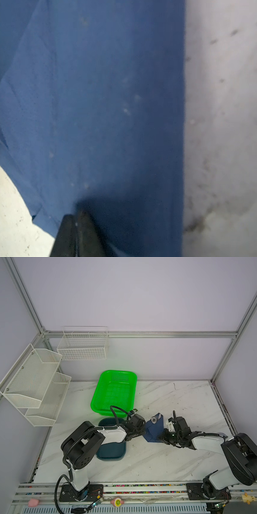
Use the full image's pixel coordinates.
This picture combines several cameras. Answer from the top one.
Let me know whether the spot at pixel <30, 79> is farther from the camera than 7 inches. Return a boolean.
false

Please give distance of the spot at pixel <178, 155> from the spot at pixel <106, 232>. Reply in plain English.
Between the spot at pixel <178, 155> and the spot at pixel <106, 232>, the distance is 1.7 inches.

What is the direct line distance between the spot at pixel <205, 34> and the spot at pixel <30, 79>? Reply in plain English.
Between the spot at pixel <205, 34> and the spot at pixel <30, 79>, the distance is 2.9 inches.

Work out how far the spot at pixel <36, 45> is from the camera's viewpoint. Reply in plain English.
The spot at pixel <36, 45> has a depth from the camera of 3.2 inches.

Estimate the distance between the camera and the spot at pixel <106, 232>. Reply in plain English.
The scene depth at the spot at pixel <106, 232> is 3.4 inches.

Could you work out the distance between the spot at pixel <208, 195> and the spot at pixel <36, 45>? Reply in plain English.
Going straight from the spot at pixel <208, 195> to the spot at pixel <36, 45> covers 3.4 inches.

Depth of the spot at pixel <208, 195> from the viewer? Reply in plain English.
In camera coordinates, the spot at pixel <208, 195> has a depth of 3.1 inches.

